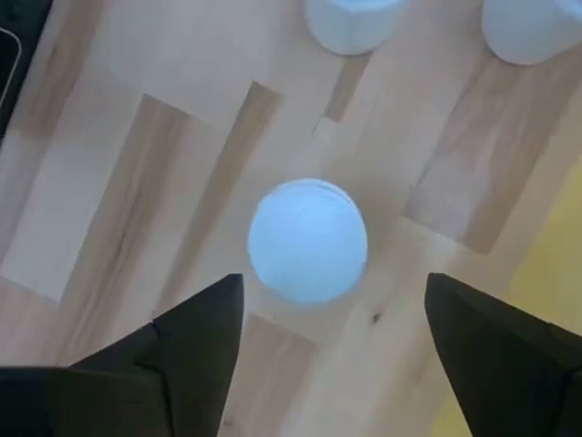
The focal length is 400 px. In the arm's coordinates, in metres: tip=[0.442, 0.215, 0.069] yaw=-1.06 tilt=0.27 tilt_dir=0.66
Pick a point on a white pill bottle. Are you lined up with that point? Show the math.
White pill bottle: at (306, 238)
Spot straight below the gripper: (335, 280)
Offset right in the picture: about -0.009 m
Offset up in the picture: about 0.012 m
Picture right, in the arm's axes = (cos(yaw), sin(yaw)) = (cos(-1.06), sin(-1.06)) = (0.489, -0.872)
Picture up, in the arm's axes = (-sin(yaw), cos(yaw)) = (0.872, 0.489)
Move = offset right * picture right + offset up * picture up = -0.009 * (0.489, -0.872) + 0.012 * (0.872, 0.489) = (0.006, 0.014) m
Target = tip + move = (0.442, 0.215) + (0.006, 0.014) = (0.448, 0.229) m
Length of the move = sqrt(0.006^2 + 0.014^2) = 0.015 m
Lined up (within 0.02 m)? 0.015 < 0.02, so yes
